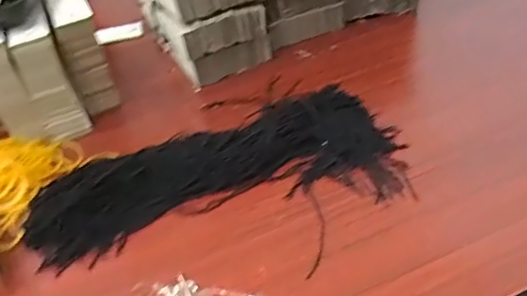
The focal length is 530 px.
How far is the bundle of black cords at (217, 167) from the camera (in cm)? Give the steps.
Edges: (24, 232), (407, 147)
Physical span ≈ 31.8 cm
Apparent span = sqrt((407 - 24)^2 + (232 - 147)^2) = 392 px
Depth = focal length * physical span / apparent span = 530 * 31.8 / 392 = 43.0 cm
